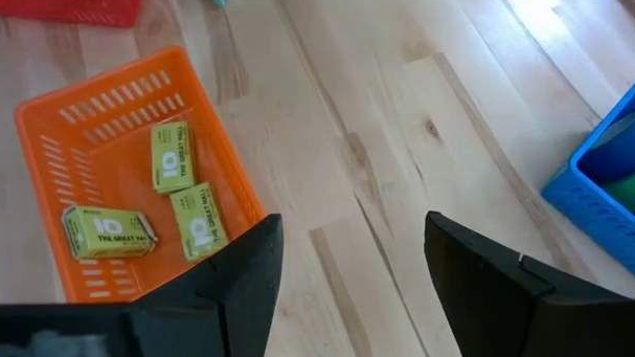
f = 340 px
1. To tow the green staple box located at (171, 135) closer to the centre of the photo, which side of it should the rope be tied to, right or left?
right
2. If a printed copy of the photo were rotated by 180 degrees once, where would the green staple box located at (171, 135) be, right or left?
right
